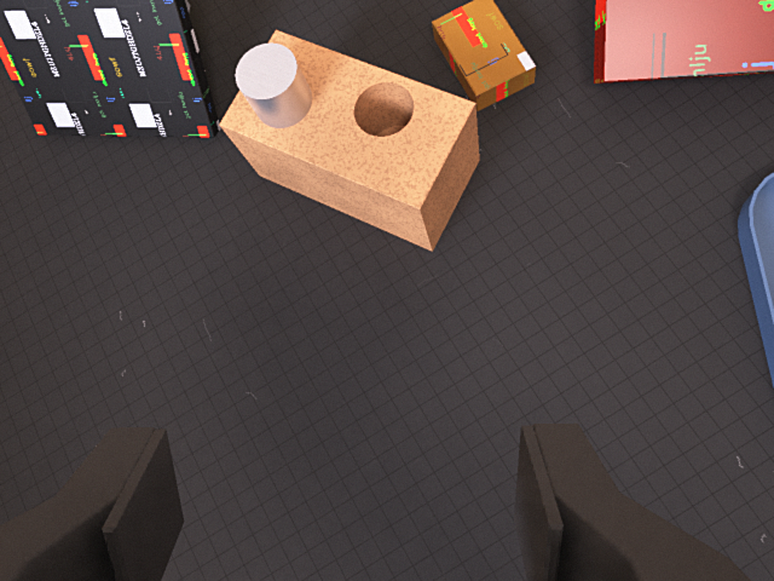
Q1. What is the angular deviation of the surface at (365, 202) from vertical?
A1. 0°

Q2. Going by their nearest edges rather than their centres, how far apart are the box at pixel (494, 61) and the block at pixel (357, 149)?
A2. 28 millimetres

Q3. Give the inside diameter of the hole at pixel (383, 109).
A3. 32 millimetres

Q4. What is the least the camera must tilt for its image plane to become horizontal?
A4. 18°

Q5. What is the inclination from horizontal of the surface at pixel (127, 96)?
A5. 58°

